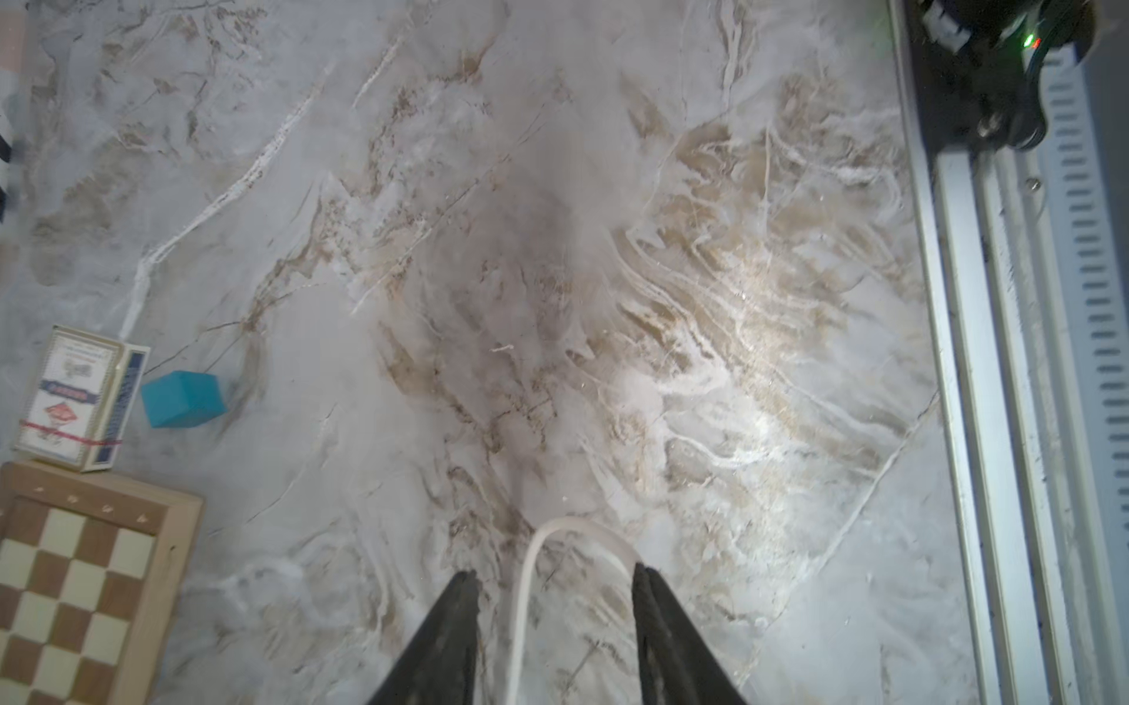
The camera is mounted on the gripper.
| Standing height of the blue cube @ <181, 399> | 29 millimetres |
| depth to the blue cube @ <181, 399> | 270 millimetres |
